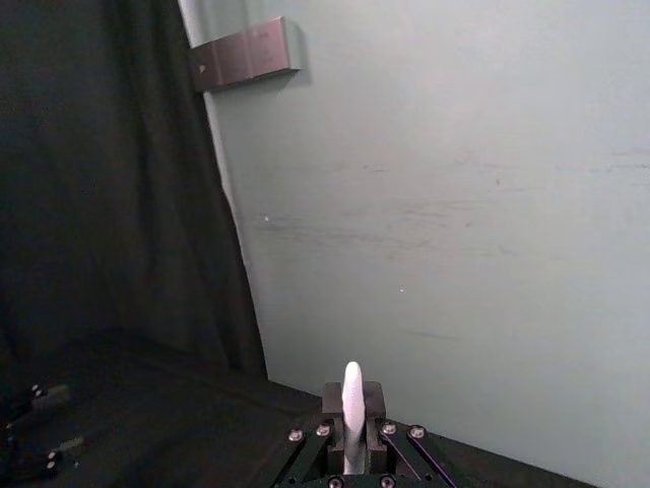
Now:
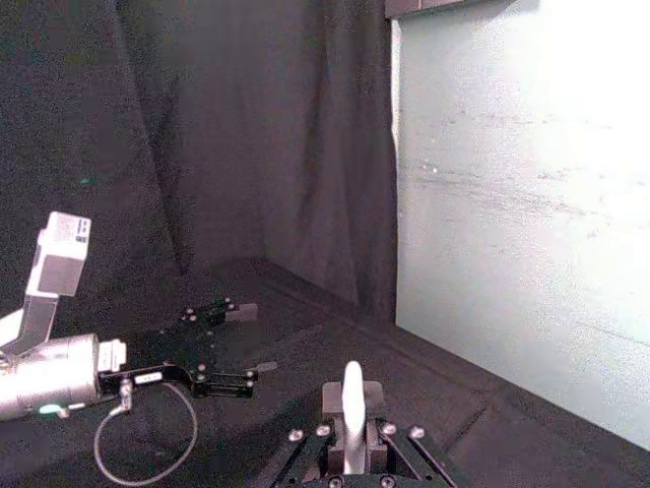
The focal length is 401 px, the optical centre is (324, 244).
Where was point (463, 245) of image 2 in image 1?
[303, 281]
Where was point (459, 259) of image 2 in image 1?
[303, 294]
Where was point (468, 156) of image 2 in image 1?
[289, 203]
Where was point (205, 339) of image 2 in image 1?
[4, 433]
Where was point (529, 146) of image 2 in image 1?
[331, 190]
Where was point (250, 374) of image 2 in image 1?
[52, 455]
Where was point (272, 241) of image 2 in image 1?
[123, 309]
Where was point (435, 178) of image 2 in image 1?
[268, 225]
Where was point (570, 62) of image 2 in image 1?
[343, 122]
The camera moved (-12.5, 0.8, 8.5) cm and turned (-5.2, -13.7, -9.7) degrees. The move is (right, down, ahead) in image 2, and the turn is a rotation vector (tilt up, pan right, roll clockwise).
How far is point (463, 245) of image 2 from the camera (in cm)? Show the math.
Same point in image 1: (303, 281)
Lens distortion: small
Corrected for the turn = (303, 281) rotated by (5.2, 13.7, 9.7) degrees = (396, 249)
Parallax in x = 396 - 463 = -67 px
Pixels from centre = 396 - 324 = 72 px
Depth = (focal length * move right - pixels from centre * move ahead) / parallax = (401 * (-12.5) - 72 * 8.5) / (-67) = (-5012.5 - 612) / (-67) = -5624.5 / (-67) = 83.9 cm
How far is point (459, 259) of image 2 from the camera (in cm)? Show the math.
Same point in image 1: (303, 294)
Lens distortion: small
Corrected for the turn = (303, 294) rotated by (5.2, 13.7, 9.7) degrees = (394, 262)
Parallax in x = 394 - 459 = -65 px
Pixels from centre = 394 - 324 = 70 px
Depth = (focal length * move right - pixels from centre * move ahead) / parallax = (401 * (-12.5) - 70 * 8.5) / (-65) = (-5012.5 - 595) / (-65) = -5607.5 / (-65) = 86.3 cm
